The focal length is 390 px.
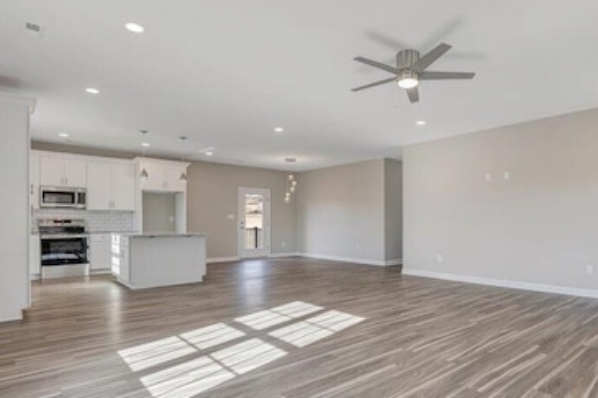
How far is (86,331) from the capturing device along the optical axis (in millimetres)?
4242

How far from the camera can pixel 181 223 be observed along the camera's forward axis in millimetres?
10327

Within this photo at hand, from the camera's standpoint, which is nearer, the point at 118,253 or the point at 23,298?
the point at 23,298

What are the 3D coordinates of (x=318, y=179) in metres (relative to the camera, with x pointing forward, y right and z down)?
(11.49, 0.68, -0.52)

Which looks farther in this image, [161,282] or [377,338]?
[161,282]

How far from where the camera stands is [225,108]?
5990mm

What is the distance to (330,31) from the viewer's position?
3491mm

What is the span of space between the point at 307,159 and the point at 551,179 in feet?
19.1

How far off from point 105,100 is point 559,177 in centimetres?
650

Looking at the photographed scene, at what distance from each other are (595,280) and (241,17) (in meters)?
5.48

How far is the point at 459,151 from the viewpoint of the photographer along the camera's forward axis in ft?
22.4

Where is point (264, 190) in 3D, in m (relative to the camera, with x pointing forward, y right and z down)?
(11.81, -0.87, -0.18)

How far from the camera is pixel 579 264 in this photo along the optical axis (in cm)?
511

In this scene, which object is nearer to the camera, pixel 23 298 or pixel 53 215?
pixel 23 298

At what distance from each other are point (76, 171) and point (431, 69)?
295 inches

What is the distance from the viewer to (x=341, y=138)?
7594 millimetres

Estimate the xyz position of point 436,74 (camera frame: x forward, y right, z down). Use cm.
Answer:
(349, 127, -111)

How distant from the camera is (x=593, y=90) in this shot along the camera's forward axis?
445cm

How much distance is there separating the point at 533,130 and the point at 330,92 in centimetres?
334

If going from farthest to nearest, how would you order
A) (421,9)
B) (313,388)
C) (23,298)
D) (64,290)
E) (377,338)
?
(64,290)
(23,298)
(377,338)
(421,9)
(313,388)

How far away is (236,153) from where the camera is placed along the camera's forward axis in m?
9.47

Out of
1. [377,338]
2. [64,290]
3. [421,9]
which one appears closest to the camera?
[421,9]

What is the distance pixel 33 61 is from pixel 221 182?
6679 mm
